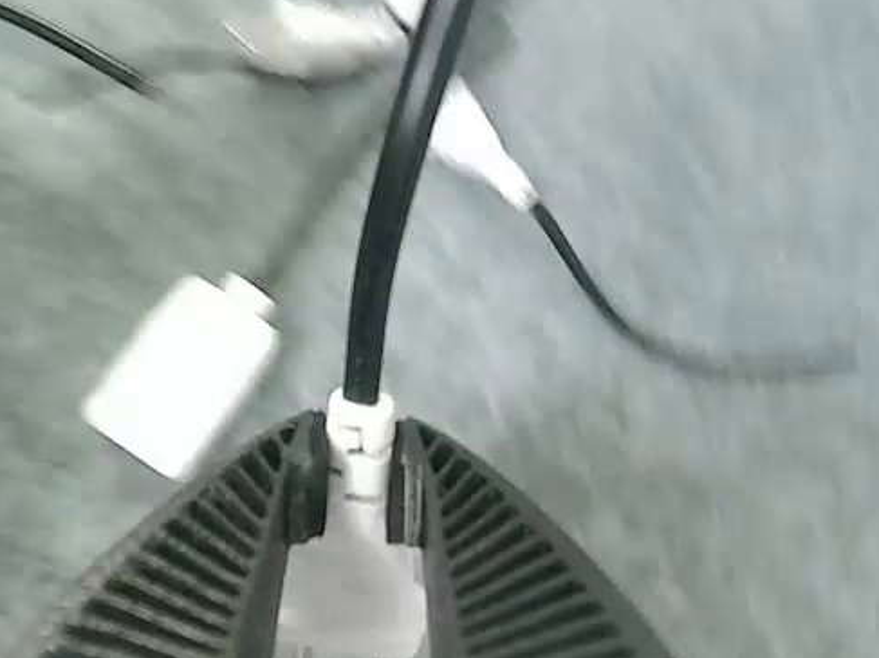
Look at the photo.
Am I right that the plug @ (204, 347) is wider than 0.02 m? (yes/no) Yes
How much does the plug @ (204, 347) measure along its longest side, in metres? Leave out the unit. 0.059
